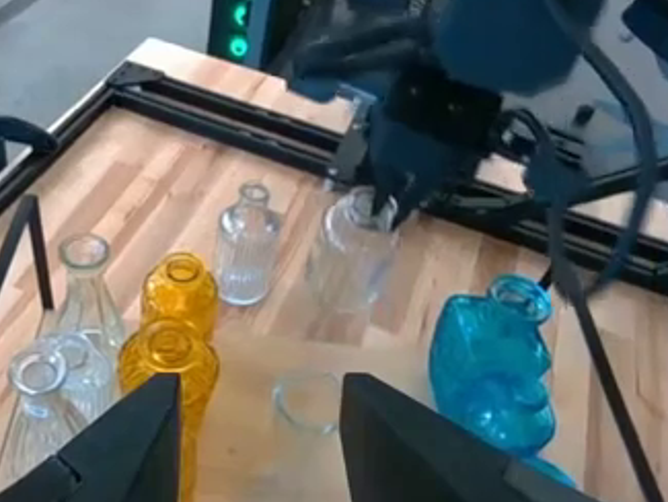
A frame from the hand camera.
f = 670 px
Give the depth of the spot at pixel (x=664, y=42) relative to the camera. Answer: roughly 2.445m
How far does the spot at pixel (x=163, y=204) lie from the point of view of this shot? Answer: roughly 0.758m
Between the spot at pixel (x=666, y=342) and the spot at pixel (x=449, y=128), which is nearer the lens? Answer: the spot at pixel (x=449, y=128)
The spot at pixel (x=632, y=46) is how far from the camera? Answer: roughly 3.245m
Tell me how far into the scene the spot at pixel (x=66, y=404) sits, measured from the camera. Answer: roughly 0.397m
